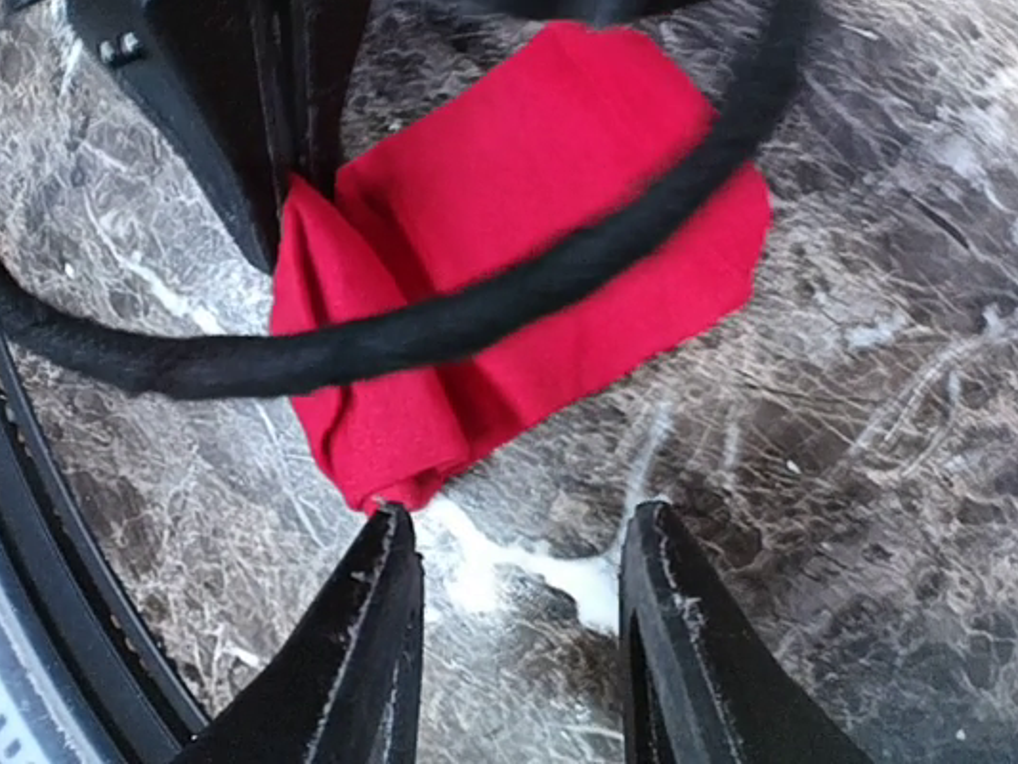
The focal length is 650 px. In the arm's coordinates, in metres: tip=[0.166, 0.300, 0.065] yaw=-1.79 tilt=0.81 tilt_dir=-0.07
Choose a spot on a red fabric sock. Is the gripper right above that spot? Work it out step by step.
Red fabric sock: pixel (591, 113)
Where the gripper would land: (565, 496)
Gap right in the picture ≈ 0.008 m
Gap up in the picture ≈ 0.086 m
Picture right, in the arm's axes = (cos(yaw), sin(yaw)) = (cos(-1.79), sin(-1.79)) = (-0.217, -0.976)
Picture up, in the arm's axes = (-sin(yaw), cos(yaw)) = (0.976, -0.217)
Move = gap right × picture right + gap up × picture up = 0.008 × (-0.217, -0.976) + 0.086 × (0.976, -0.217) = (0.082, -0.026) m
Goal = tip + move = (0.166, 0.300) + (0.082, -0.026) = (0.248, 0.274) m
Distance to move = √(0.082² + (-0.026)²) = 0.086 m
Lined up (within 0.02 m)? 0.086 ≥ 0.02, so no
